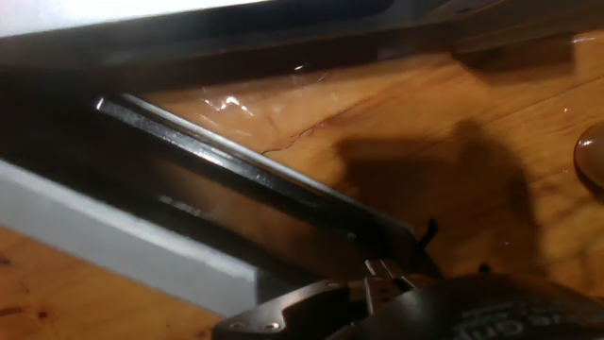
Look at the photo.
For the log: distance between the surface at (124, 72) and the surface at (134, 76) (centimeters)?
1.1 cm
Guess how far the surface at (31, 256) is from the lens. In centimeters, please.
47.3 cm
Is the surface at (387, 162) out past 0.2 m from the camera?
yep
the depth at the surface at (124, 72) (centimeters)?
43.4 cm
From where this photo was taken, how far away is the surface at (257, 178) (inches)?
17.5 in
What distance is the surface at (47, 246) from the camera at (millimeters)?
471 mm
